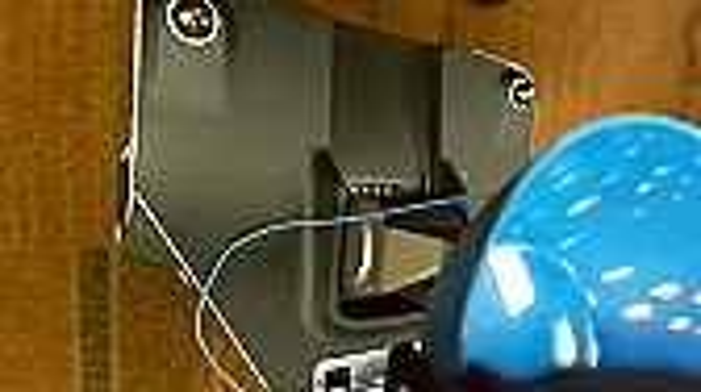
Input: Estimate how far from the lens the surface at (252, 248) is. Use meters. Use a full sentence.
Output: From the lens, the surface at (252, 248) is about 0.445 m away.
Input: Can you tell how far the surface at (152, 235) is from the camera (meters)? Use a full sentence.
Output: Along the camera's viewing axis, the surface at (152, 235) is 0.416 m out.
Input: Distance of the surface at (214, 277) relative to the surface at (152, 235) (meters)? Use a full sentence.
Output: The Euclidean distance from the surface at (152, 235) to the surface at (214, 277) measures 0.082 m.
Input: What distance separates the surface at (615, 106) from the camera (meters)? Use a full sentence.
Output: From where the picture was taken, the surface at (615, 106) is about 1.315 m away.
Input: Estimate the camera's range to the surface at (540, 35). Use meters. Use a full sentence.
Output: The camera is separated from the surface at (540, 35) by 1.096 m.
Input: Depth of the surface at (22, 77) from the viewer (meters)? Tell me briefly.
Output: The camera depth at the surface at (22, 77) is 0.579 m.
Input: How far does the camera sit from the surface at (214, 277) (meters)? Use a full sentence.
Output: The estimated depth of the surface at (214, 277) from the camera is 0.430 m.
